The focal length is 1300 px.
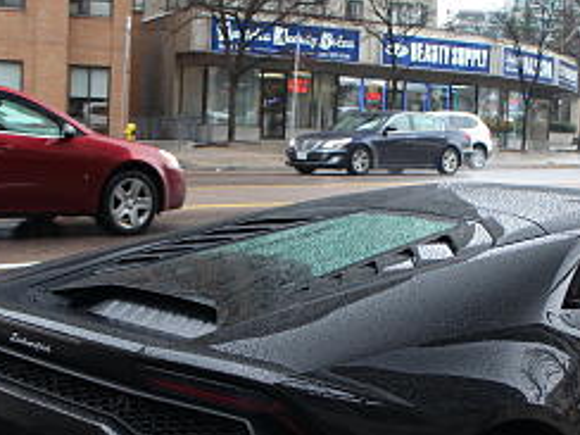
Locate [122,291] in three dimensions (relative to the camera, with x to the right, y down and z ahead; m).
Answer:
(-0.52, 0.23, 4.11)

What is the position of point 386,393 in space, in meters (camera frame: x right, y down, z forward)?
(0.25, 0.45, 3.32)

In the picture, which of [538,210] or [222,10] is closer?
[538,210]

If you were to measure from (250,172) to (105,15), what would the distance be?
62.7 ft

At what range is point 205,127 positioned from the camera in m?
55.0

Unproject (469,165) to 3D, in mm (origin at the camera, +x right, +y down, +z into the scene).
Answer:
(4531, -1317, 32734)

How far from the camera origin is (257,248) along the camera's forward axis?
4501 mm

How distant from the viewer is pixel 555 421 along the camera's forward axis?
11.9 ft

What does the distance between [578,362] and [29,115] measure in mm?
9939

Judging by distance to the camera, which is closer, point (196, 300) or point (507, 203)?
point (196, 300)

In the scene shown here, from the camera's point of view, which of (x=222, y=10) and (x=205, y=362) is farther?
(x=222, y=10)

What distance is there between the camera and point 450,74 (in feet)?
203

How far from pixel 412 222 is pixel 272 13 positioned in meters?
53.8

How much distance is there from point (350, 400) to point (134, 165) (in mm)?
10755

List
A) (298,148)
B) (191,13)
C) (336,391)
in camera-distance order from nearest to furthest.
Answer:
(336,391)
(298,148)
(191,13)

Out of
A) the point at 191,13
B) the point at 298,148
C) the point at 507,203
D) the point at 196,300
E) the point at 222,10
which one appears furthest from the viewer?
the point at 191,13

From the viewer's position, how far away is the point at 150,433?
11.5ft

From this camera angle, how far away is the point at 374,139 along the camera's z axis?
100.0ft

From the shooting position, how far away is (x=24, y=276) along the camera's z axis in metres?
4.53

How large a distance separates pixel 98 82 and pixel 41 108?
37130 mm

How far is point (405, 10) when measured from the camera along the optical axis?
2534 inches

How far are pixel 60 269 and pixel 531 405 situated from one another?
1808 millimetres

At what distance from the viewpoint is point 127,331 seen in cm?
373
